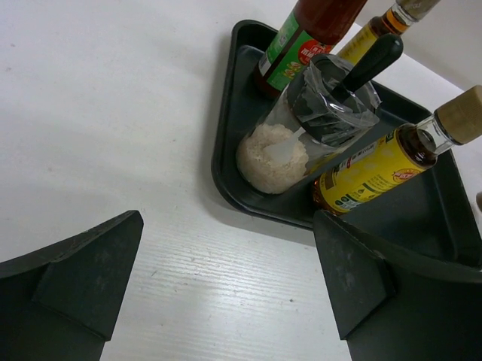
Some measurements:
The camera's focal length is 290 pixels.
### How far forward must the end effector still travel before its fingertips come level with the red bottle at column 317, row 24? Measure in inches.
Approx. 7.1 in.

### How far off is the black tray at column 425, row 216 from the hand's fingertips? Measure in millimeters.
The gap is 318 mm.

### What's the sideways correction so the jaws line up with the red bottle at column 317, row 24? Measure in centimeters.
Approximately 7.5 cm to the right.

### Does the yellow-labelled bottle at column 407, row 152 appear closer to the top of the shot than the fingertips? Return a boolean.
True.

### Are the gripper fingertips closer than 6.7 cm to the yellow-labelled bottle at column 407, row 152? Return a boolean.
False

